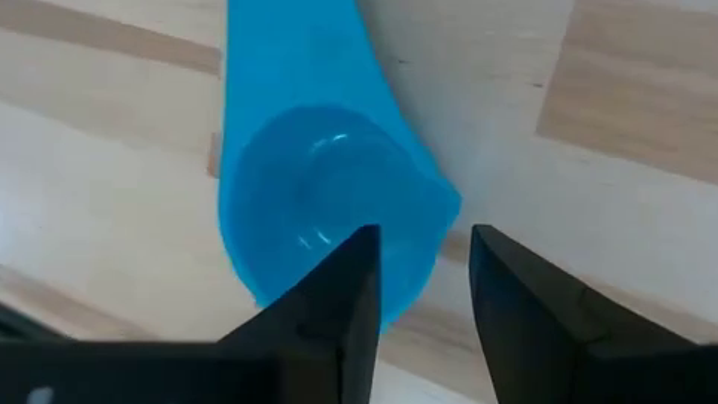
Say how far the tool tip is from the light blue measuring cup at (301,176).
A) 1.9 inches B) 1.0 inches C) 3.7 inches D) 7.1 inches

A) 1.9 inches

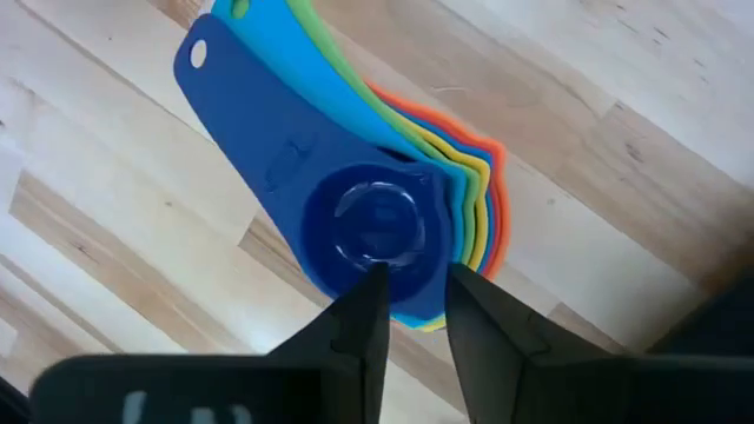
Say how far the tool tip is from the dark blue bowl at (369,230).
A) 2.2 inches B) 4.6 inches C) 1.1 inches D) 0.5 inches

C) 1.1 inches

